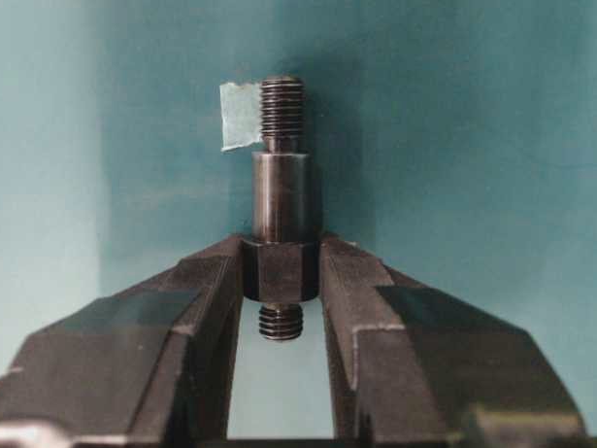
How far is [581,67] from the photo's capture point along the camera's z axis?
6.21 inches

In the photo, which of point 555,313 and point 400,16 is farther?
point 555,313

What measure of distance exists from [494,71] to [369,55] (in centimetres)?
3.1

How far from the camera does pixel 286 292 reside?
16.5 cm

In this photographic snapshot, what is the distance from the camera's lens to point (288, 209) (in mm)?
163

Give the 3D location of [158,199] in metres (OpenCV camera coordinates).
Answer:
(-0.036, -0.006, 0.162)

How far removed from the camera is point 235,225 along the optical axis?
165 millimetres

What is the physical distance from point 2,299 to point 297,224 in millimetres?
82

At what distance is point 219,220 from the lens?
0.164 meters

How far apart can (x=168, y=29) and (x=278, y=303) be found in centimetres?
7.4

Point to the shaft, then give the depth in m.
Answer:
(281,207), 0.163 m

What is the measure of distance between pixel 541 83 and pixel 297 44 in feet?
0.202

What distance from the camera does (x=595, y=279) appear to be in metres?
0.173

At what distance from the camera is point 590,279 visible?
0.173 meters

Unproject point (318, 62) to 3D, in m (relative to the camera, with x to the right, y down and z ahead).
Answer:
(0.005, -0.039, 0.155)

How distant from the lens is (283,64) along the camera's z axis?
0.155 meters
